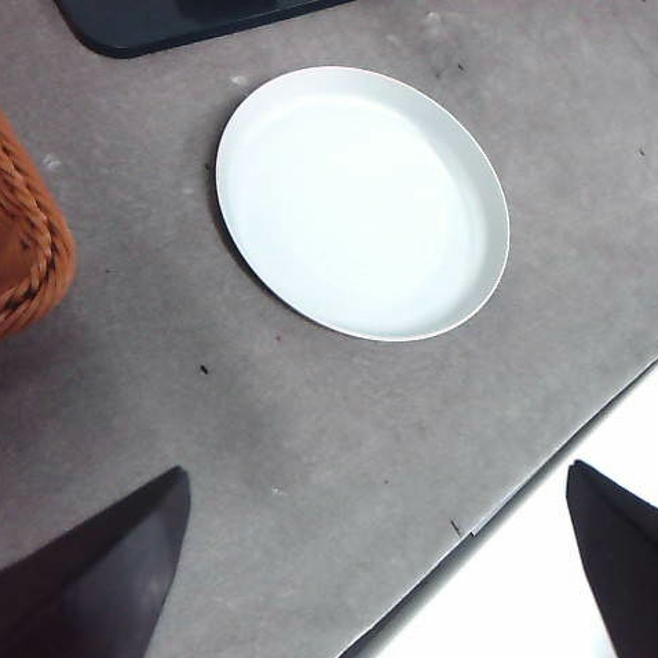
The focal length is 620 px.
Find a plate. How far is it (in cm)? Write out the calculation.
Position in the image: (359, 200)
Opposite edges: (235, 109), (488, 298)
Apparent size = √((488 - 235)² + (298 - 109)²) = 316 px
True size ≈ 18.9 cm
Distance = focal length × true size / apparent size = 620 × 18.9 / 316 = 37.1 cm
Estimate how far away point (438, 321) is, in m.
0.376
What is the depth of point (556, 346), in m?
0.412
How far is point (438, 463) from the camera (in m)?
0.352
